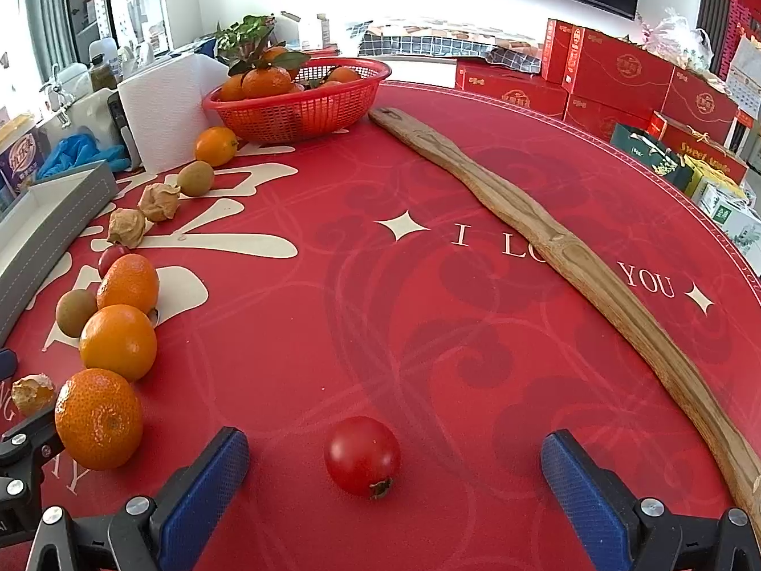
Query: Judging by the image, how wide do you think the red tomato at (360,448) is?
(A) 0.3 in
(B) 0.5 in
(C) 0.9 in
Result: C
